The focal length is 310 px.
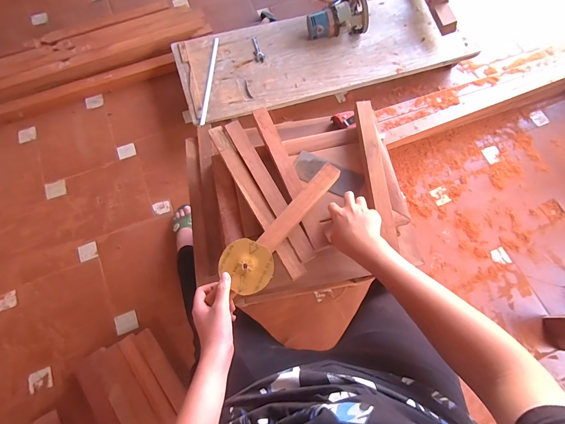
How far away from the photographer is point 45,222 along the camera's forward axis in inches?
46.82

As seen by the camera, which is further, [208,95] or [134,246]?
[208,95]

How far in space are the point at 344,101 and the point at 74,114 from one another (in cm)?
122.7

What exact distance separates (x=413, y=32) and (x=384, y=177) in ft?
3.673

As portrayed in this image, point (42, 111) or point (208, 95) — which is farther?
point (42, 111)

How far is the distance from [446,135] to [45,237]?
1.680 metres

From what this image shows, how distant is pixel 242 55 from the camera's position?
1.338 m

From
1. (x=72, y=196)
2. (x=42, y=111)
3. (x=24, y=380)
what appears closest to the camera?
(x=24, y=380)

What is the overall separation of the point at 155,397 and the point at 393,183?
0.974 metres

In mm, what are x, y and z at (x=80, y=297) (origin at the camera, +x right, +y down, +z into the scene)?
(-723, 306, 1096)

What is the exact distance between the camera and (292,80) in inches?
50.82

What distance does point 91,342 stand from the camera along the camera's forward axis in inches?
40.94

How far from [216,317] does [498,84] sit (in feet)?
5.152

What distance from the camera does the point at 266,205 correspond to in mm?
597

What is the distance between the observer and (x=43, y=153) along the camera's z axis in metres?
1.332

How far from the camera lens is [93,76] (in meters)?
1.404

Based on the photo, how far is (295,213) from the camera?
1.829 ft

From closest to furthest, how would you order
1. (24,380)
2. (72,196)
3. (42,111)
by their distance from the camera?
(24,380) → (72,196) → (42,111)

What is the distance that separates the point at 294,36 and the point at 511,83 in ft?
3.227

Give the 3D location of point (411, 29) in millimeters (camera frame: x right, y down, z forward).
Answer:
(581, -819, 1378)

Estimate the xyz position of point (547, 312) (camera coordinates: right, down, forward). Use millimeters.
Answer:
(933, 354, 1081)

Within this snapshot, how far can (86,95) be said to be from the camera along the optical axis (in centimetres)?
140.2

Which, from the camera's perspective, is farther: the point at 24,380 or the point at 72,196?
the point at 72,196
